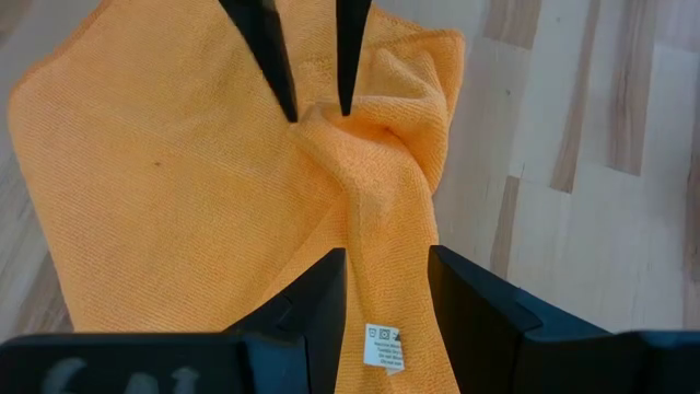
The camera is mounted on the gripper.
Q: Can I get the width of the white tag in mm? No need to be exact. Digits only.
A: 21
Q: how far away is the white tag from the camera in this shot
(in mm) No need to be exact. Digits only.
A: 194
Q: Find the depth of the raised ridge. (in mm) No need to be exact. Digits only.
A: 183
